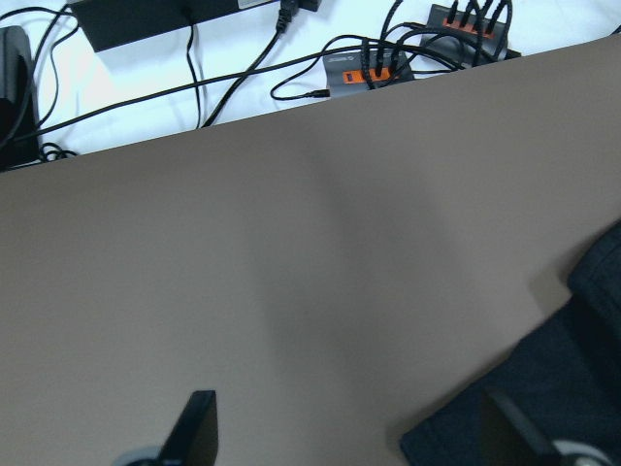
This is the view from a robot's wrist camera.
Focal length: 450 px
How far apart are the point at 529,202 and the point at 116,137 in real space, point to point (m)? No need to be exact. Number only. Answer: 0.41
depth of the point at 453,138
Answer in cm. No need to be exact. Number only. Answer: 41
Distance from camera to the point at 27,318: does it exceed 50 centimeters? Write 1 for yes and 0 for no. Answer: 0
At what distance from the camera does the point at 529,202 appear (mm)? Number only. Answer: 388
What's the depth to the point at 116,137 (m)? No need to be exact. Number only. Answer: 0.47
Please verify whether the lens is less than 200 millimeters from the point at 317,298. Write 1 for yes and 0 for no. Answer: 0
